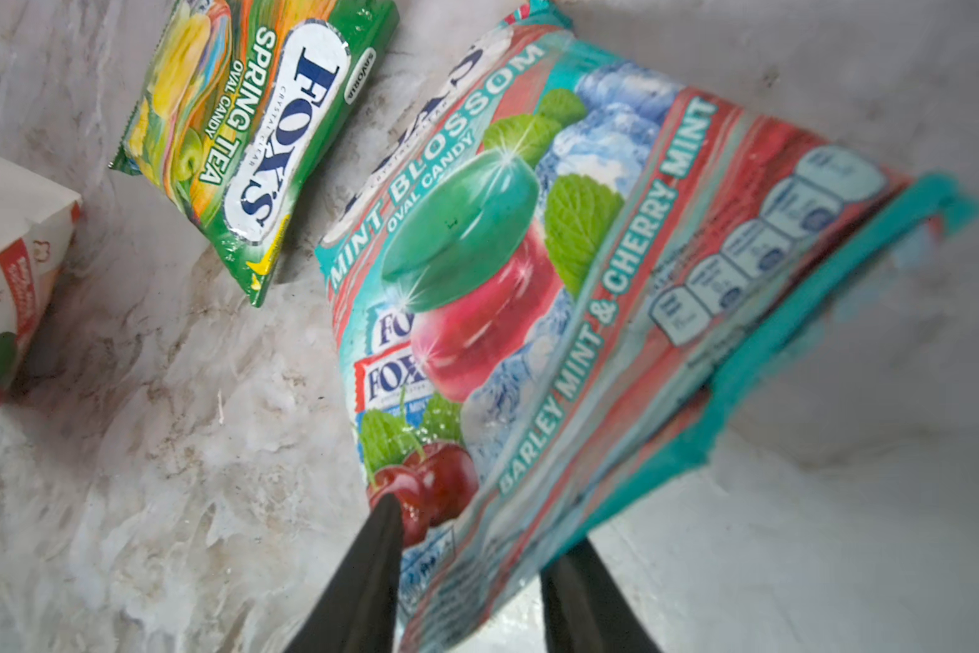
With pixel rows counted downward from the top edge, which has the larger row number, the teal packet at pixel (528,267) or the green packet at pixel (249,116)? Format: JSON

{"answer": "the teal packet"}

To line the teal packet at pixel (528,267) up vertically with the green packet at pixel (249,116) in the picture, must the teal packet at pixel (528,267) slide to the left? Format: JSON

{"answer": "yes"}

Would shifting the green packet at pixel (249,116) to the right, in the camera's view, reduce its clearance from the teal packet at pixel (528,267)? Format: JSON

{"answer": "yes"}

